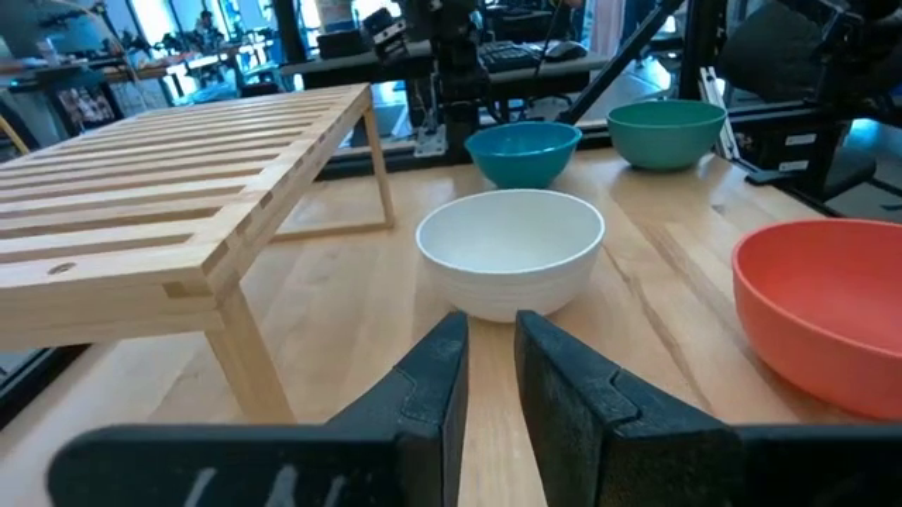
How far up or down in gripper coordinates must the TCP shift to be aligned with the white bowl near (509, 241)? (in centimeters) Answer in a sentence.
The gripper should go 7.9 cm down.
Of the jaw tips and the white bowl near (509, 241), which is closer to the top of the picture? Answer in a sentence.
The white bowl near (509, 241) is nearer the top of the picture than the jaw tips.
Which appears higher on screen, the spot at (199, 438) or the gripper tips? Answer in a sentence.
The gripper tips are higher in the shot.
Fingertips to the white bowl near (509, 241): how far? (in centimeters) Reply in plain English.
Distance from the fingertips to the white bowl near (509, 241): 33.4 cm.
